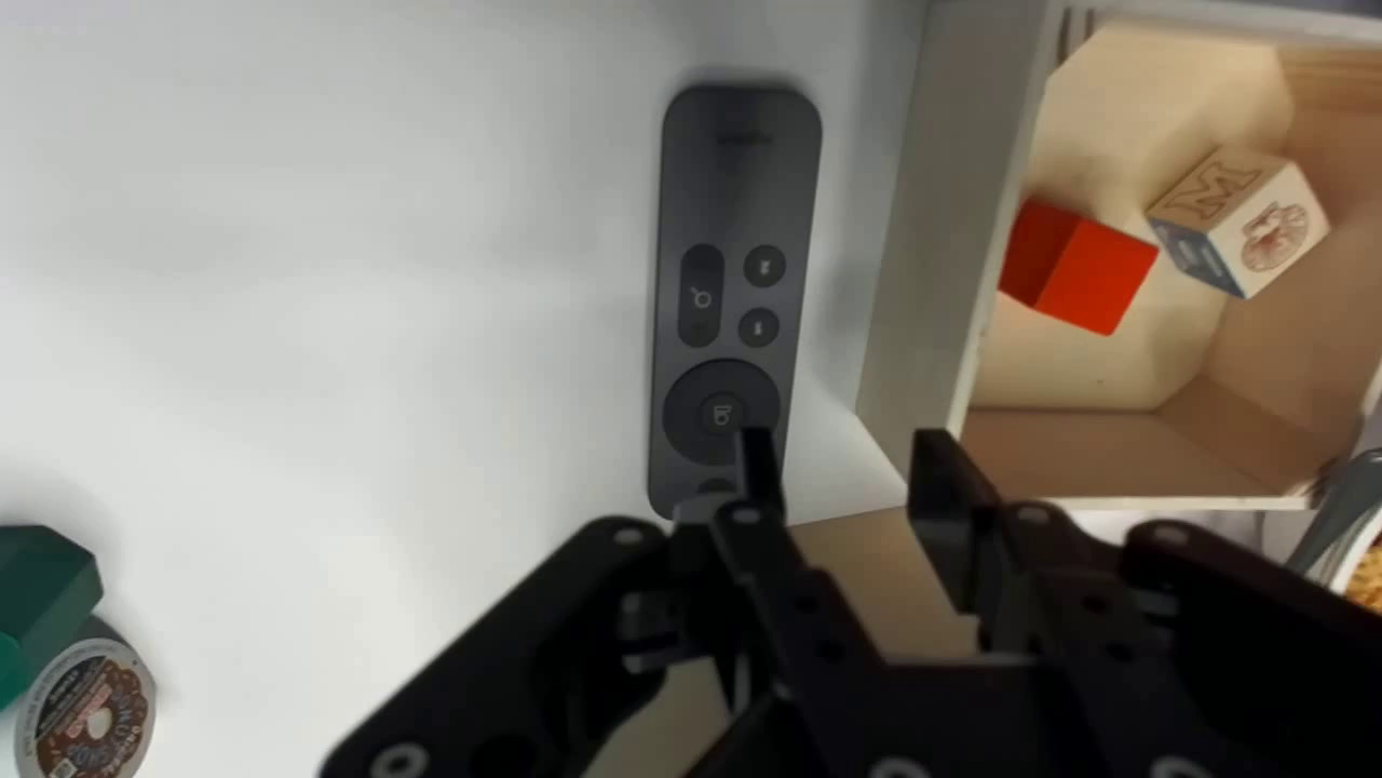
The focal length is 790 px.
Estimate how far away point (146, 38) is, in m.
0.196
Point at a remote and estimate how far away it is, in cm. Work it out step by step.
Position in the image: (737, 196)
Endpoints: (653, 297), (801, 304)
Size in the image = sqrt((801 - 653)**2 + (304 - 297)**2) = 148 px
Actual size ~ 4.5 cm
Distance from the camera = focal length * actual size / size in the image = 790 * 4.5 / 148 = 24.0 cm
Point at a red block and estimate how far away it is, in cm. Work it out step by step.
Position in the image: (1092, 276)
Endpoints: (1052, 317), (1093, 221)
Size in the image = sqrt((1093 - 1052)**2 + (317 - 221)**2) = 104 px
Actual size ~ 2.8 cm
Distance from the camera = focal length * actual size / size in the image = 790 * 2.8 / 104 = 21.3 cm
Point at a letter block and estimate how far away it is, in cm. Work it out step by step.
Position in the image: (1241, 220)
Endpoints: (1195, 167), (1283, 272)
Size in the image = sqrt((1283 - 1195)**2 + (272 - 167)**2) = 137 px
Actual size ~ 4.0 cm
Distance from the camera = focal length * actual size / size in the image = 790 * 4.0 / 137 = 23.1 cm
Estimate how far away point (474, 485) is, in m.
0.261
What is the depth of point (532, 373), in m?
0.248
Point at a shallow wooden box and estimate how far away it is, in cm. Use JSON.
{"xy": [918, 247], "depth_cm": 22.5}
